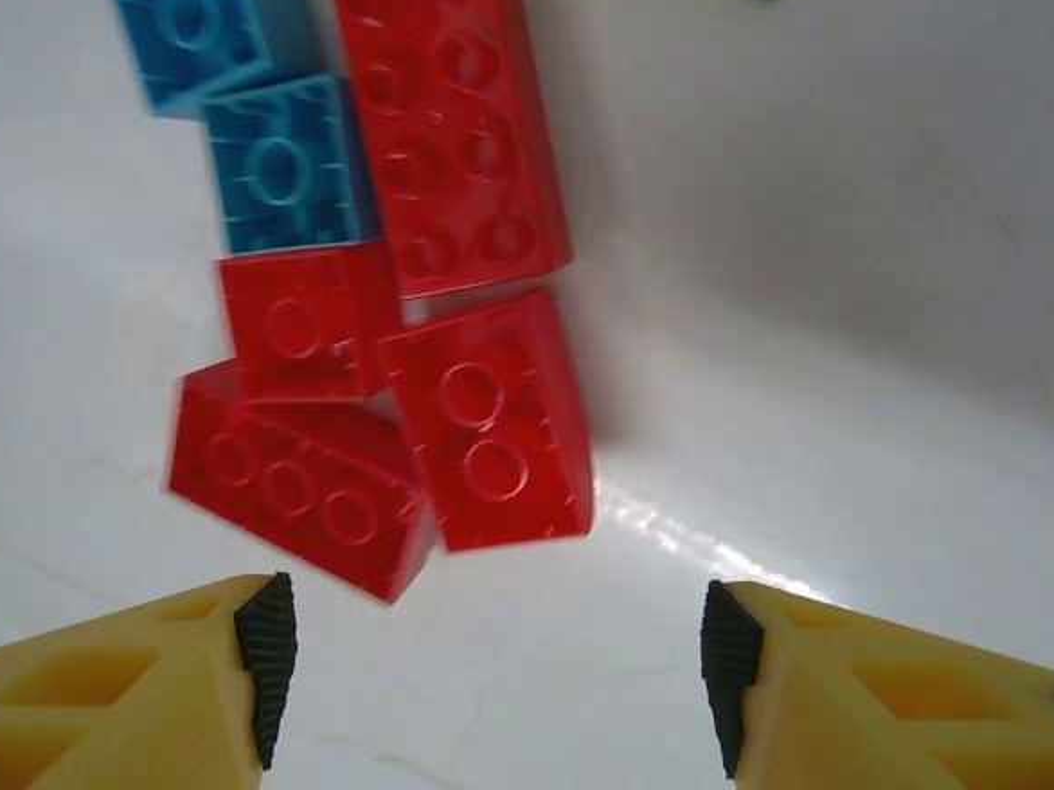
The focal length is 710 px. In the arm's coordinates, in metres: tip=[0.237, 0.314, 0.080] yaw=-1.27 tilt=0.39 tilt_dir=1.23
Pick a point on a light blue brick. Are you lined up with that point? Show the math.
Light blue brick: at (196, 8)
Going straight down, the gripper lands at: (573, 481)
Gap right in the picture ≈ -0.079 m
Gap up in the picture ≈ 0.089 m
Picture right, in the arm's axes = (cos(yaw), sin(yaw)) = (cos(-1.27), sin(-1.27)) = (0.296, -0.955)
Picture up, in the arm's axes = (-sin(yaw), cos(yaw)) = (0.955, 0.296)
Move = gap right × picture right + gap up × picture up = -0.079 × (0.296, -0.955) + 0.089 × (0.955, 0.296) = (0.062, 0.102) m
Target = tip + move = (0.237, 0.314) + (0.062, 0.102) = (0.299, 0.416) m
Length of the move = √(0.062² + 0.102²) = 0.119 m
Lined up (within 0.02 m)? 0.119 ≥ 0.02, so no
